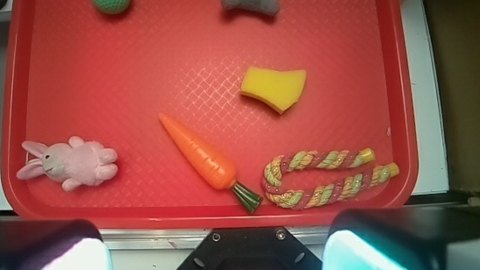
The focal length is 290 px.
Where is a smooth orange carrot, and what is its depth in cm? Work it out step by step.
Location: (202, 152)
Edges: (161, 114), (255, 209)
Apparent size = sqrt((255 - 161)^2 + (209 - 114)^2) = 134 px
Real size ≈ 13.1 cm
Depth = focal length * real size / apparent size = 290 * 13.1 / 134 = 28.4 cm
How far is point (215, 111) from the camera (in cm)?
29.8
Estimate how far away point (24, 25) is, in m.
0.307
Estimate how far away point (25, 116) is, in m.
0.303
